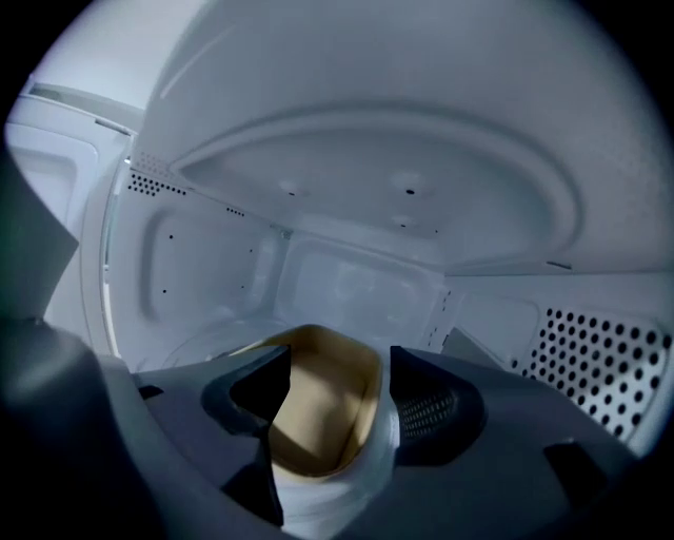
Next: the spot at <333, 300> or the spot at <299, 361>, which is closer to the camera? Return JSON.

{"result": "spot at <299, 361>"}

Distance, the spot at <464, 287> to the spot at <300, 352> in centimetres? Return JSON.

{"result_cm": 20.8}

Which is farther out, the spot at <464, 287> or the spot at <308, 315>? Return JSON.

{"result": "spot at <308, 315>"}

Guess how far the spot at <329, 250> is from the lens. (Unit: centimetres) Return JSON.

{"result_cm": 28.4}

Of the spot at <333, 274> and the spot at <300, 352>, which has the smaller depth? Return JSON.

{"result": "spot at <300, 352>"}

